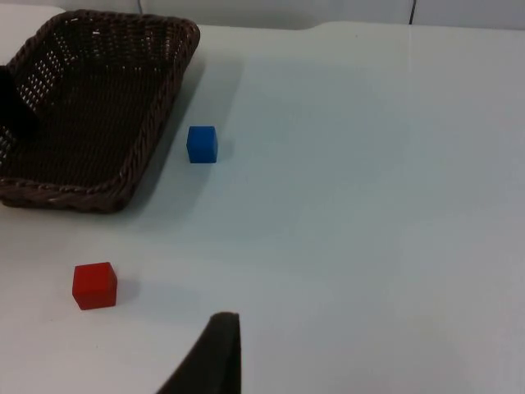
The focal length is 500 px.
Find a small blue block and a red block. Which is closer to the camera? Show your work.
Small blue block: pixel (203, 144), depth ≈ 52.7 cm
Red block: pixel (94, 284), depth ≈ 41.9 cm
Depths: 41.9 < 52.7
Closer to the camera: red block
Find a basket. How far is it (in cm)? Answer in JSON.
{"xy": [91, 107], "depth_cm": 60.0}
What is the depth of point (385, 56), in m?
0.667
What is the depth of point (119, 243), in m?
0.479
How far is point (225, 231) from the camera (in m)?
0.485
